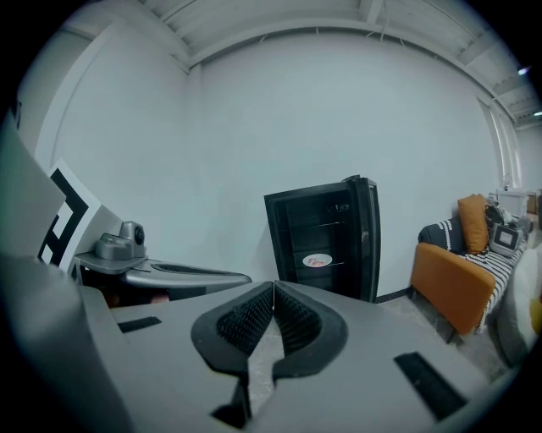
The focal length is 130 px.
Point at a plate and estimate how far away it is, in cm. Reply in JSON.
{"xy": [318, 260], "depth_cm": 66.0}
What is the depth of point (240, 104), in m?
0.84
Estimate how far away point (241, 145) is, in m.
0.88
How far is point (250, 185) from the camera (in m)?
0.91
